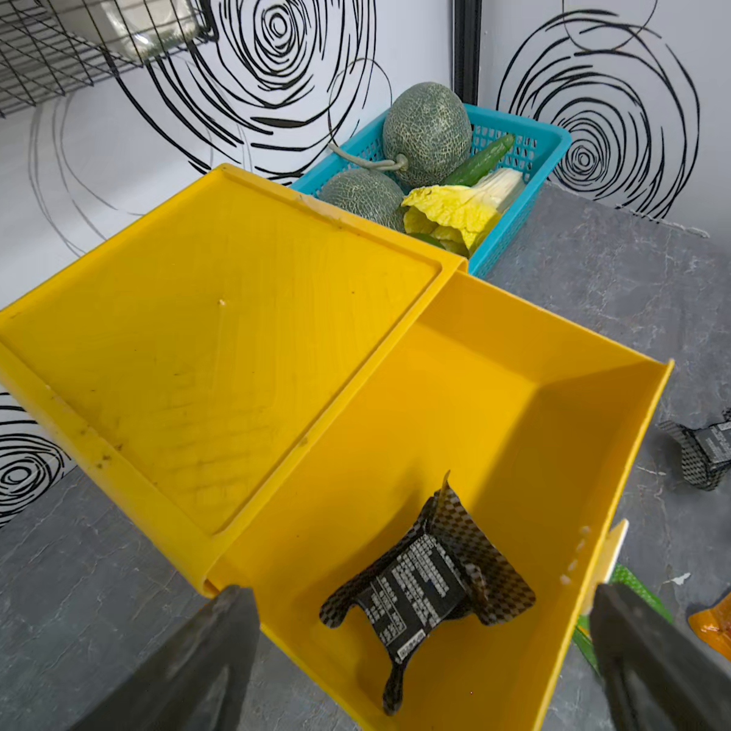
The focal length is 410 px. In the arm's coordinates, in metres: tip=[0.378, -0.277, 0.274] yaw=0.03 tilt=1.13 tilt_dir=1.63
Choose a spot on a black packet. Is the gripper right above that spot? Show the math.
Black packet: at (426, 585)
Going straight down, the gripper lands at: (435, 652)
Error right in the picture ≈ -0.002 m
Error up in the picture ≈ 0.022 m
Picture right, in the arm's axes = (cos(yaw), sin(yaw)) = (cos(0.03), sin(0.03)) = (1.000, 0.030)
Picture up, in the arm's axes = (-sin(yaw), cos(yaw)) = (-0.030, 1.000)
Move = error right · picture right + error up · picture up = -0.002 · (1.000, 0.030) + 0.022 · (-0.030, 1.000) = (-0.003, 0.022) m
New position = tip + move = (0.378, -0.277) + (-0.003, 0.022) = (0.375, -0.255) m
Length of the move = √((-0.003)² + 0.022²) = 0.022 m
Lined up (within 0.02 m)? 0.022 ≥ 0.02, so no
